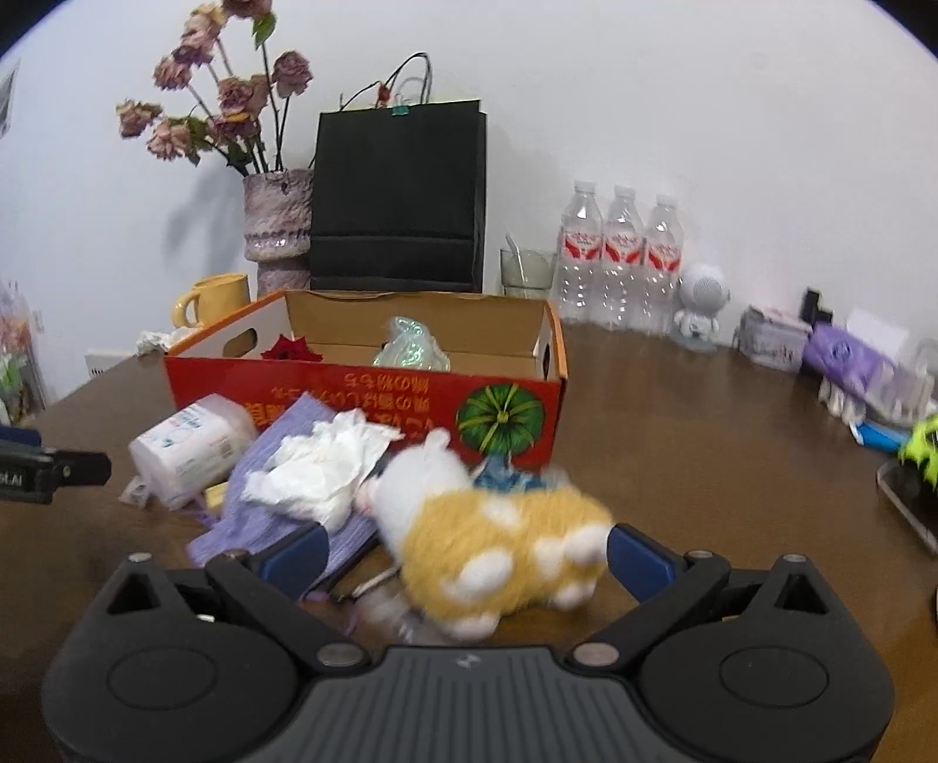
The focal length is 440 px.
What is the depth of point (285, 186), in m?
0.56
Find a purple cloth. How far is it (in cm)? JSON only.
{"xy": [264, 517], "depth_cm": 21.6}
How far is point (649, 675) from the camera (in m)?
0.05
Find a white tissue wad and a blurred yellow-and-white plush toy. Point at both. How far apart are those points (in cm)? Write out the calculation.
White tissue wad: pixel (319, 469), depth ≈ 22.5 cm
Blurred yellow-and-white plush toy: pixel (499, 542), depth ≈ 17.4 cm
Difference across the image ≈ 9.6 cm
Depth difference = 22.5 - 17.4 = 5.1 cm
Total distance = sqrt(difference across the image^2 + depth difference^2) = sqrt(9.6^2 + 5.1^2) = 10.9 cm
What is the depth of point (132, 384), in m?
0.42
